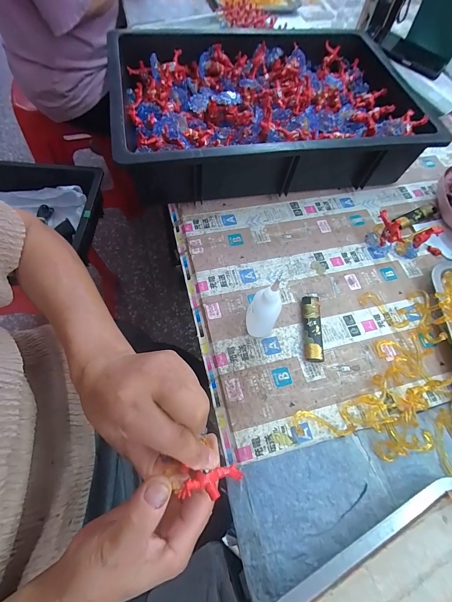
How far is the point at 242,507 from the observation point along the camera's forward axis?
0.268 meters

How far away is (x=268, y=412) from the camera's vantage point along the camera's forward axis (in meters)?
0.307

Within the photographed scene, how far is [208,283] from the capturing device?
366 millimetres

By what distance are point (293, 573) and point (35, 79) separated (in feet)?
3.971

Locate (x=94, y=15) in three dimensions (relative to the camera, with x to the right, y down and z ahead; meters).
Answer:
(-0.332, -0.719, 0.701)

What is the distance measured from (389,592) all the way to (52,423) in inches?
13.81

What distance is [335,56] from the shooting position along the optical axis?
1.680 ft

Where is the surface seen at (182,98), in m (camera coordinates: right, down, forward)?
(-0.070, -0.327, 0.455)

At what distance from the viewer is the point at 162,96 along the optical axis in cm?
42.5

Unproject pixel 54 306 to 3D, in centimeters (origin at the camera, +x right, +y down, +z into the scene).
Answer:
(-16.8, 0.5, 27.9)

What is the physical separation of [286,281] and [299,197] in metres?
0.151

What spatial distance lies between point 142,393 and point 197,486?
77 millimetres

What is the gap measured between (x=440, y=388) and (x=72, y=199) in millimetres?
805

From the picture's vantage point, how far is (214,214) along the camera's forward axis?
16.33 inches

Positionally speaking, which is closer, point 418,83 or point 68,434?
point 68,434

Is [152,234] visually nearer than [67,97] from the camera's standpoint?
No

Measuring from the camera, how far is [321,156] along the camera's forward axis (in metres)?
0.461

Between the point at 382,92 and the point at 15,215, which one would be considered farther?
the point at 382,92

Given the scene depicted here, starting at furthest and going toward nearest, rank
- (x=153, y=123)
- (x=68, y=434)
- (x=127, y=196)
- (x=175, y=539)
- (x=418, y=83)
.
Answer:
(x=127, y=196) → (x=418, y=83) → (x=153, y=123) → (x=68, y=434) → (x=175, y=539)

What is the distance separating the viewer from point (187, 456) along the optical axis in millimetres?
193

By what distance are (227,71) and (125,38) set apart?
0.628 ft

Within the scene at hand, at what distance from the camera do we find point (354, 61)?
49.2 cm

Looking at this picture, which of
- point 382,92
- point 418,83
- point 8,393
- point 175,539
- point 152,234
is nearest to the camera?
point 175,539
